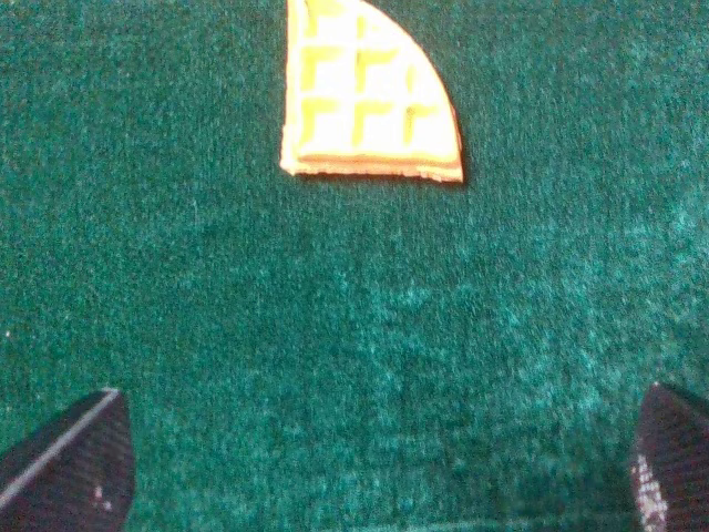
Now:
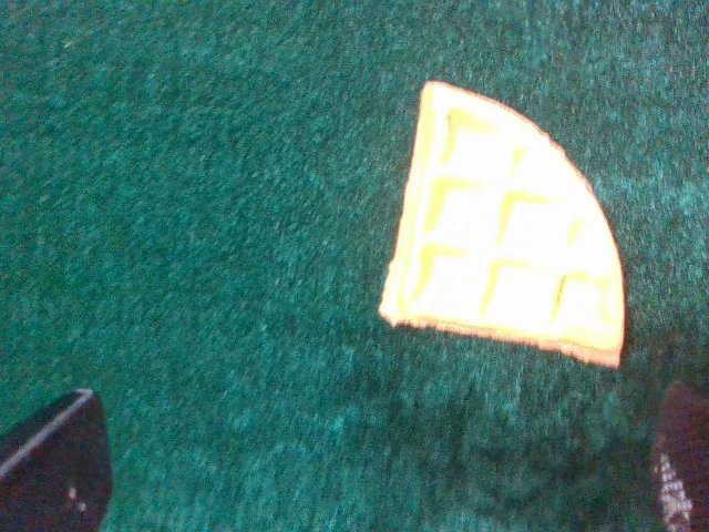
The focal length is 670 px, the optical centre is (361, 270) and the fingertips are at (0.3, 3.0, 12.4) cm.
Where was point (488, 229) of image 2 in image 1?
[348, 81]
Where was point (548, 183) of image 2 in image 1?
[385, 40]
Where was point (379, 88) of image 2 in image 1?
[258, 5]
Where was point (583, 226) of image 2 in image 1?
[415, 70]
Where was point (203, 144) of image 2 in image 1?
[127, 64]
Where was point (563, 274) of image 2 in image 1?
[408, 105]
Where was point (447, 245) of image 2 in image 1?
[320, 97]
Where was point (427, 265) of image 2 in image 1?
[308, 116]
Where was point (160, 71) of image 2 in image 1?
[87, 14]
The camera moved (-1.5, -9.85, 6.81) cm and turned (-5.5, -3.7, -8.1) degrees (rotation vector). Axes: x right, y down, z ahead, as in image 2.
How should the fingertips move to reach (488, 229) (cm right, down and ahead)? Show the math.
In image 1: (348, 81)
Lens distortion: small
Without the rotation = (348, 81) rotated by (5.5, 3.7, 8.1) degrees = (424, 12)
Disparity in y = 12 − 229 = -217 px
Pixels from centre = 12 − 270 = -258 px
Depth = (focal length × move down − pixels from centre × move ahead) ÷ disparity = (670 × (-9.85) − (-258) × 6.81) ÷ (-217) = (-6599.5 − (-1756.98)) ÷ (-217) = -4842.52 ÷ (-217) = 22.3 cm
Right of the camera = (x − centre x) × depth ÷ focal length = (488 − 361) × 22.3 ÷ 670 = 4.2 cm
Down from the camera = (y − centre y) × depth ÷ focal length = (229 − 270) × 22.3 ÷ 670 = -1.4 cm
From the fingertips = (right, down, depth) − fingertips = (4.2, -1.4, 22.3) − (0.3, 3.0, 12.4) = (3.9, -4.4, 9.9) cm
Would closing now pinch that exact spot? no
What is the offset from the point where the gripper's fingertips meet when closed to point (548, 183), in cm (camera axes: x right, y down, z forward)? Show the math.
In image 1: (385, 40)
Lens distortion: small
Without the rotation = (385, 40) rotated by (5.5, 3.7, 8.1) degrees = (469, -27)
Disparity in y = -27 − 183 = -210 px
Pixels from centre = -27 − 270 = -297 px
Depth = (focal length × move down − pixels from centre × move ahead) ÷ disparity = (670 × (-9.85) − (-297) × 6.81) ÷ (-210) = (-6599.5 − (-2022.57)) ÷ (-210) = -4576.93 ÷ (-210) = 21.8 cm
Right of the camera = (x − centre x) × depth ÷ focal length = (548 − 361) × 21.8 ÷ 670 = 6.1 cm
Down from the camera = (y − centre y) × depth ÷ focal length = (183 − 270) × 21.8 ÷ 670 = -2.8 cm
From the fingertips = (right, down, depth) − fingertips = (6.1, -2.8, 21.8) − (0.3, 3.0, 12.4) = (5.8, -5.8, 9.4) cm
Would closing now pinch that exact spot? no
